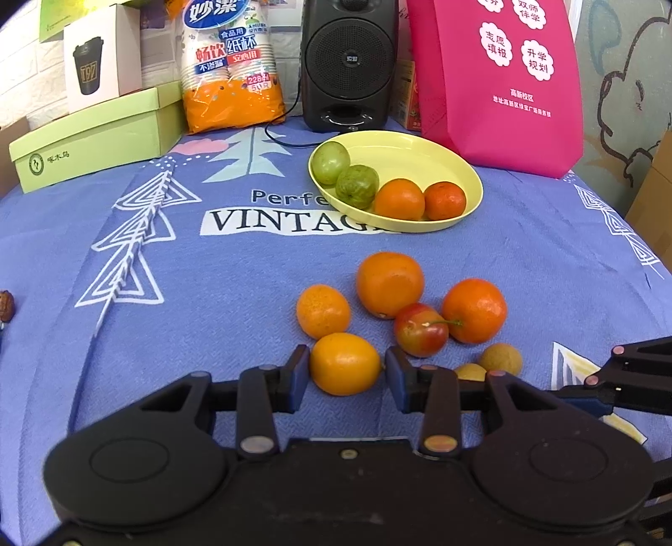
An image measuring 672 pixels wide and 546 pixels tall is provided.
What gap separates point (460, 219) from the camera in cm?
26.4

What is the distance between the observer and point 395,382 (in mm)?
117

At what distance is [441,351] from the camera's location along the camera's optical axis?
0.590 feet

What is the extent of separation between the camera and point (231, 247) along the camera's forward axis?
228 millimetres

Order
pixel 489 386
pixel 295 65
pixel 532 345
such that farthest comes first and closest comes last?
pixel 295 65, pixel 532 345, pixel 489 386

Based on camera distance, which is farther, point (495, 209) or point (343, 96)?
point (343, 96)

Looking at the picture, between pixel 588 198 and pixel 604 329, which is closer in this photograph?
pixel 604 329

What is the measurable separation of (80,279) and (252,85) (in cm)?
33.5

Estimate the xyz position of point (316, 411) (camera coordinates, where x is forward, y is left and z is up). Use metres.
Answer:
(0.147, 0.016, -0.068)

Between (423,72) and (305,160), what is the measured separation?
208 millimetres

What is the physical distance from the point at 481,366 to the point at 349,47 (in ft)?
1.287

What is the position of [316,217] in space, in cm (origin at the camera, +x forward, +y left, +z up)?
(27.0, 2.7, 5.2)

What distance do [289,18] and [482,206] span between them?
420 millimetres

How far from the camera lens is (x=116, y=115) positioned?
0.269m

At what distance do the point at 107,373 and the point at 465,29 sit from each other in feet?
1.683

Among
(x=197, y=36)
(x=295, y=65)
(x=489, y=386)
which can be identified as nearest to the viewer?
(x=489, y=386)

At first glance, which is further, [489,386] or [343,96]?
[343,96]

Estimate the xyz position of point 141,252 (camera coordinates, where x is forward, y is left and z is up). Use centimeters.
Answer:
(21.4, 16.8, 2.0)

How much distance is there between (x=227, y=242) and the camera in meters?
0.231

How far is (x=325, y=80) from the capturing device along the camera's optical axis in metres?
0.353

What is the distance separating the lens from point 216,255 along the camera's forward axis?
0.220 metres

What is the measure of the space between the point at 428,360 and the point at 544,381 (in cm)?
8.0

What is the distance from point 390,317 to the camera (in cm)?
19.0
